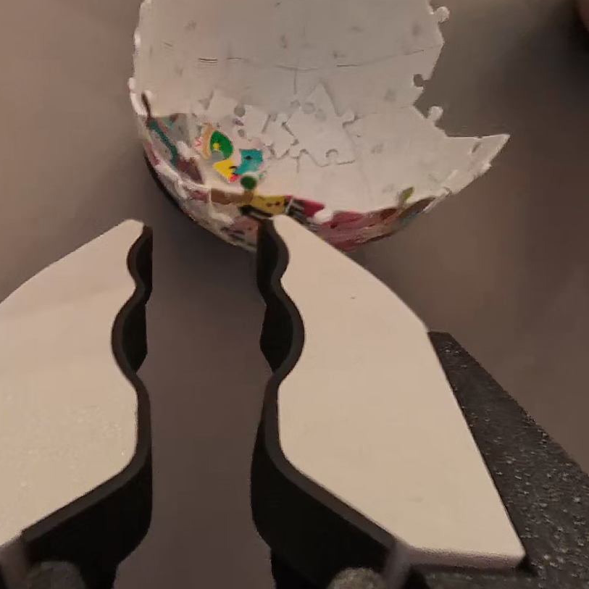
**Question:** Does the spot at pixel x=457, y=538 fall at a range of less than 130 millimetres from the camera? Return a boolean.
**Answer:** true

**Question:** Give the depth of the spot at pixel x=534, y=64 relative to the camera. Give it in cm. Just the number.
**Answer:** 36.8

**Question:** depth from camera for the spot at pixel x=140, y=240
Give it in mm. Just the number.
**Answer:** 113

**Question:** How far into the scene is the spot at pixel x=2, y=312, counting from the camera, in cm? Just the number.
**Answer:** 9.0

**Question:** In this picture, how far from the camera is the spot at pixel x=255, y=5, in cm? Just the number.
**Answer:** 22.3

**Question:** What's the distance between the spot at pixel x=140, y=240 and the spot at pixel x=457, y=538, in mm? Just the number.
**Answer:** 76

